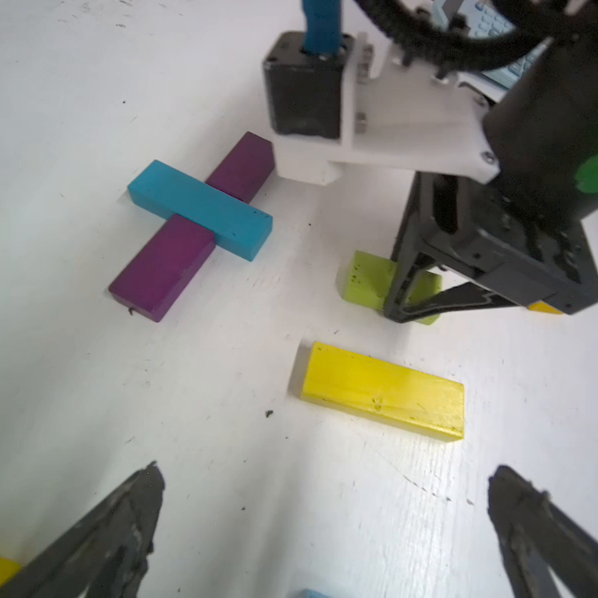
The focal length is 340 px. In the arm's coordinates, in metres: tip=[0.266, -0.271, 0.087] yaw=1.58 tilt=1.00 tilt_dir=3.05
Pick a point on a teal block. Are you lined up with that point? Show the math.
Teal block: at (165, 192)
Spot straight below the gripper: (299, 491)
Gap right in the picture ≈ -0.094 m
Gap up in the picture ≈ 0.159 m
Picture right, in the arm's axes = (cos(yaw), sin(yaw)) = (cos(1.58), sin(1.58)) = (-0.009, 1.000)
Picture up, in the arm's axes = (-sin(yaw), cos(yaw)) = (-1.000, -0.009)
Move = gap right · picture right + gap up · picture up = -0.094 · (-0.009, 1.000) + 0.159 · (-1.000, -0.009) = (-0.158, -0.095) m
New position = tip + move = (0.266, -0.271) + (-0.158, -0.095) = (0.108, -0.366) m
Distance to move = √((-0.158)² + (-0.095)²) = 0.184 m
Lined up (within 0.02 m)? 0.184 ≥ 0.02, so no
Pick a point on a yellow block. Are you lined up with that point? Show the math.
Yellow block: at (381, 391)
Spot straight below the gripper: (299, 491)
Gap right in the picture ≈ 0.042 m
Gap up in the picture ≈ 0.045 m
Picture right, in the arm's axes = (cos(yaw), sin(yaw)) = (cos(1.58), sin(1.58)) = (-0.009, 1.000)
Picture up, in the arm's axes = (-sin(yaw), cos(yaw)) = (-1.000, -0.009)
Move = gap right · picture right + gap up · picture up = 0.042 · (-0.009, 1.000) + 0.045 · (-1.000, -0.009) = (-0.045, 0.042) m
New position = tip + move = (0.266, -0.271) + (-0.045, 0.042) = (0.221, -0.229) m
Distance to move = √((-0.045)² + 0.042²) = 0.062 m
Lined up (within 0.02 m)? 0.062 ≥ 0.02, so no
